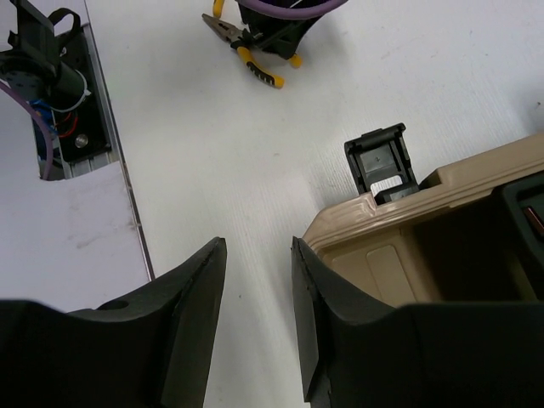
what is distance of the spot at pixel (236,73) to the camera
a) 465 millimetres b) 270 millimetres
a
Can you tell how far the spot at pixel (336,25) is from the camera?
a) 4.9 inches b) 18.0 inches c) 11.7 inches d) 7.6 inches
b
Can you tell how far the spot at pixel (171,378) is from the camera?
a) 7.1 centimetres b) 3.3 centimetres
a
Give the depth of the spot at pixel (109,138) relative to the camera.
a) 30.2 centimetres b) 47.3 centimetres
b
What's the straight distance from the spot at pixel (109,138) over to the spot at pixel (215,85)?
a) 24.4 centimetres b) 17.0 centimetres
b
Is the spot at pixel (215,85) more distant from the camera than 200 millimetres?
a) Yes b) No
a
